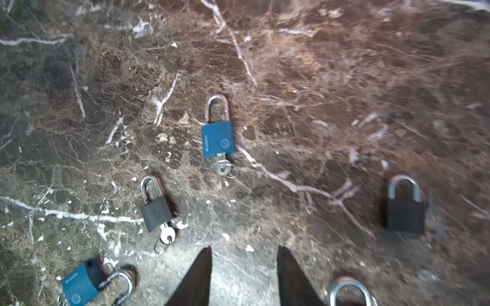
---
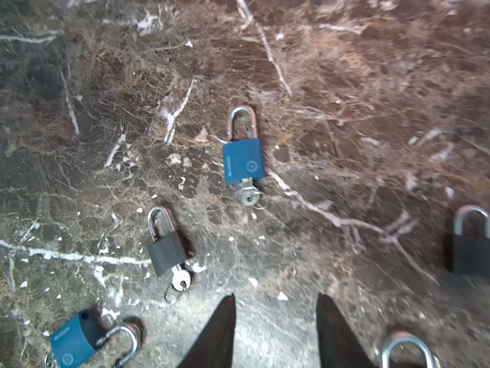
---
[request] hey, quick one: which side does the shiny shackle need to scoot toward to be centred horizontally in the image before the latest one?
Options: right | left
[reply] right
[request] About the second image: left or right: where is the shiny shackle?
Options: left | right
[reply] left
